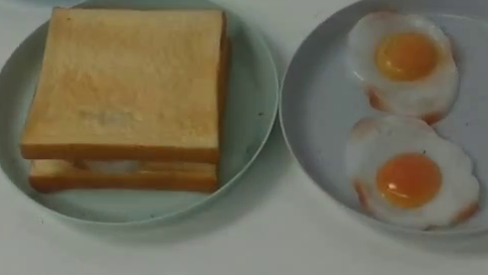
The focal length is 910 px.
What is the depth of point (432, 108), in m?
0.571
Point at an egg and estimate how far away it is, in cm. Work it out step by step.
Location: (410, 170)
Edges: (346, 166), (477, 179)
Span in the image = sqrt((477 - 346)^2 + (179 - 166)^2) = 132 px
Real span: about 7.7 cm
Depth = focal length * real span / span in the image = 910 * 7.7 / 132 = 53.1 cm
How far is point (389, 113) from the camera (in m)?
0.574
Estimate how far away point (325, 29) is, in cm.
59.8
